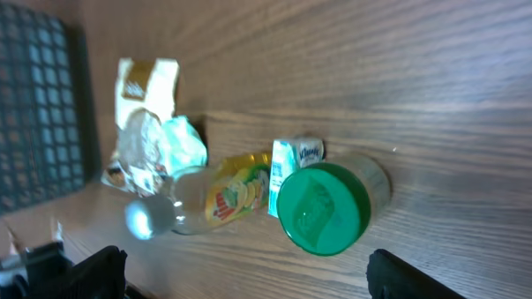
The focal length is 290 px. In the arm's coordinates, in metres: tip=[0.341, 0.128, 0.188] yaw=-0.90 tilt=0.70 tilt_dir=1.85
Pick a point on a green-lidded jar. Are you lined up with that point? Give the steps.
Green-lidded jar: pixel (334, 194)
Where the gripper would land if lowered straight down: (391, 167)
Error right in the picture ≈ -0.018 m
Error up in the picture ≈ -0.008 m
Picture right, in the arm's axes = (cos(yaw), sin(yaw)) = (cos(-0.90), sin(-0.90)) = (0.622, -0.783)
Picture up, in the arm's axes = (-sin(yaw), cos(yaw)) = (0.783, 0.622)
Move = error right * picture right + error up * picture up = -0.018 * (0.622, -0.783) + (-0.008) * (0.783, 0.622) = (-0.017, 0.009) m
Goal = tip + move = (0.341, 0.128) + (-0.017, 0.009) = (0.324, 0.137) m
Length of the move = sqrt((-0.017)^2 + 0.009^2) = 0.019 m
Lined up (within 0.02 m)? 0.019 < 0.02, so yes
